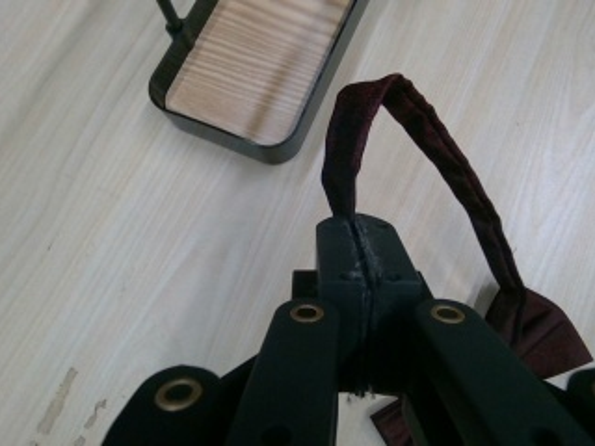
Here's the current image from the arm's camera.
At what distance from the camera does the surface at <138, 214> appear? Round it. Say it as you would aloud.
twenty-six centimetres
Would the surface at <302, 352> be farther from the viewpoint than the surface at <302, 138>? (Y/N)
N
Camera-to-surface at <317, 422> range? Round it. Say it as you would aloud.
five centimetres
